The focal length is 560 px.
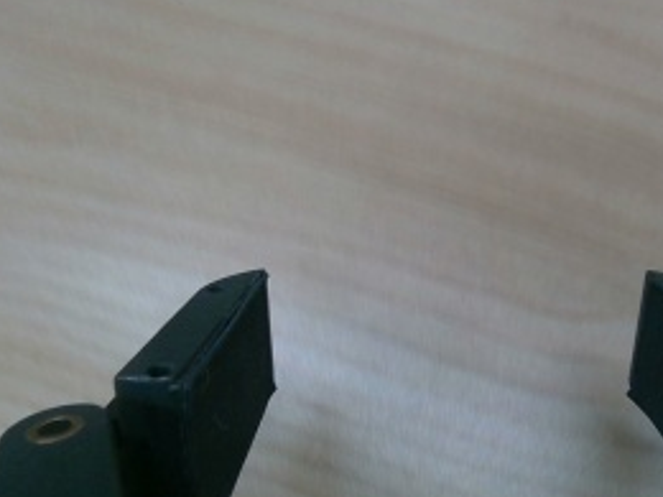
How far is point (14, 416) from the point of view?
0.134m

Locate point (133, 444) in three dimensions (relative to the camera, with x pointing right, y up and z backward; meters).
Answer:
(-0.023, -0.023, -0.069)

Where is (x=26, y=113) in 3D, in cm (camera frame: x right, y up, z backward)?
(-9.3, 4.1, -18.6)

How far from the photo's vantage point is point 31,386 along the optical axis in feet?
0.449

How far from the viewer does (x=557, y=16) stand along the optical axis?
6.63 inches

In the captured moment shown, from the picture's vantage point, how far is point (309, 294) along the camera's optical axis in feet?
0.444

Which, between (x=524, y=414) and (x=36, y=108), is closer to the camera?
(x=524, y=414)

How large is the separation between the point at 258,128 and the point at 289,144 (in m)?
0.011

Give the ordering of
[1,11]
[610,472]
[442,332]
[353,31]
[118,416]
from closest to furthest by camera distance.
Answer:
[118,416] < [610,472] < [442,332] < [353,31] < [1,11]

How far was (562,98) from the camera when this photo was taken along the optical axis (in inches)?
5.97

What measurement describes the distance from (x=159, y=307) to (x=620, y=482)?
0.111 meters

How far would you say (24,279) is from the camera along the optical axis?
153 millimetres

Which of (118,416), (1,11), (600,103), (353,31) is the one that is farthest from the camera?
(1,11)

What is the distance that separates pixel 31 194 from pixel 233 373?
11.6 centimetres

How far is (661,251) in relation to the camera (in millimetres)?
124

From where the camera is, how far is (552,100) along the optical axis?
15.2 cm

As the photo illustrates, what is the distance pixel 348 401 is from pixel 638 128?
0.106 meters

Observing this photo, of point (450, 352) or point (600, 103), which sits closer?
point (450, 352)

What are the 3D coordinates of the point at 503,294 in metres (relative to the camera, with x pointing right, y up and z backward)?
(0.041, -0.011, -0.126)

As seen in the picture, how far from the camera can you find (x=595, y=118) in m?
0.146

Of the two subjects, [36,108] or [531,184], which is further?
[36,108]

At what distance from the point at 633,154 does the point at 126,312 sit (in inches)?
5.34

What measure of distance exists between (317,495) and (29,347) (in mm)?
80
